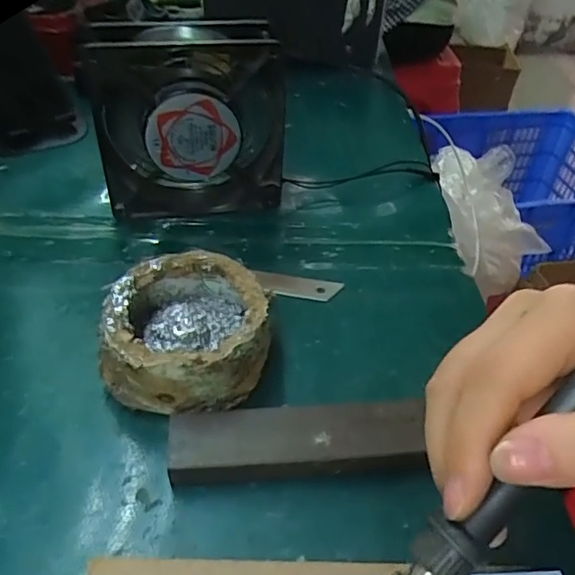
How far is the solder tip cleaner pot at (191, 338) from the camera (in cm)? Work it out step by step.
Edges: (98, 332), (271, 332)
Physical span ≈ 9.1 cm
Span in pixels = 271 - 98 = 173 px
Focal length ≈ 560 px
Depth = focal length × physical span / span in pixels = 560 × 9.1 / 173 = 29.5 cm
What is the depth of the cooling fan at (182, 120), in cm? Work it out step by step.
Edges: (88, 98), (285, 99)
Physical span ≈ 13.4 cm
Span in pixels = √((285 - 88)² + (99 - 98)²) = 197 px
Depth = focal length × physical span / span in pixels = 560 × 13.4 / 197 = 38.1 cm
